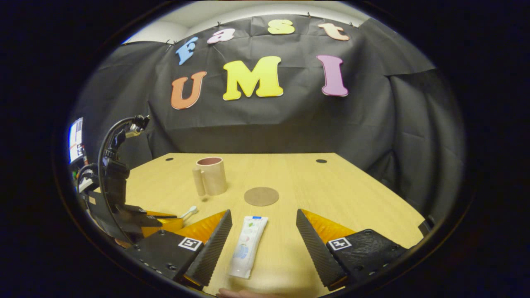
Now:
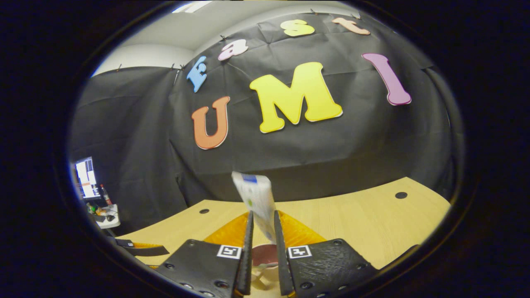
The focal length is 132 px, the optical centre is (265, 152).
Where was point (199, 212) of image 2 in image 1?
[165, 159]
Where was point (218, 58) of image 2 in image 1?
[207, 41]
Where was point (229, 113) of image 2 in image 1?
[203, 83]
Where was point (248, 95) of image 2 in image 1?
[220, 72]
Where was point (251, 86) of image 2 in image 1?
[224, 66]
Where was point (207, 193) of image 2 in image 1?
[172, 146]
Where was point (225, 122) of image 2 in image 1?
[198, 90]
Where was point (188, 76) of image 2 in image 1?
[177, 51]
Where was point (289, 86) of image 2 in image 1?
[251, 70]
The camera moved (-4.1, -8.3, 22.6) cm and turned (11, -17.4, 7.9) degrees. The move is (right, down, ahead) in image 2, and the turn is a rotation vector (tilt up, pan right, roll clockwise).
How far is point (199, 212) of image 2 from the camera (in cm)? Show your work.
In image 1: (165, 159)
Lens distortion: too large to triangulate
Depth: about 55.4 cm
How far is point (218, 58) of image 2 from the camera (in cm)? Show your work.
In image 1: (207, 41)
Lens distortion: too large to triangulate
Depth: about 62.3 cm
